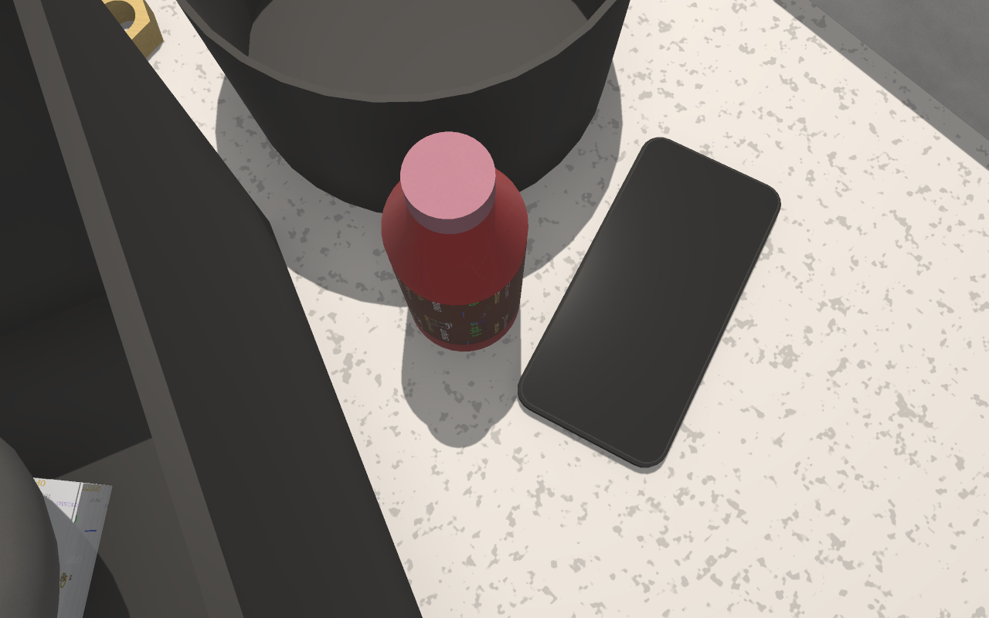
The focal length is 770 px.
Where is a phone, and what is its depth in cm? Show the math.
Location: (650, 302)
Opposite edges: (582, 437), (720, 163)
Apparent span = √((720 − 582)² + (437 − 163)²) = 307 px
Actual span ≈ 15.4 cm
Depth = focal length × actual span / apparent span = 770 × 15.4 / 307 = 38.6 cm
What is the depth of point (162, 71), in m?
0.408
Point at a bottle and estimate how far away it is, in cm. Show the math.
Location: (457, 242)
Opposite edges: (393, 267), (526, 213)
Apparent span = √((526 − 393)² + (267 − 213)²) = 144 px
Actual span ≈ 5.2 cm
Depth = focal length × actual span / apparent span = 770 × 5.2 / 144 = 27.8 cm
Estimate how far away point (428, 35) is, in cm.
40.9
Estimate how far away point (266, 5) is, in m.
0.414
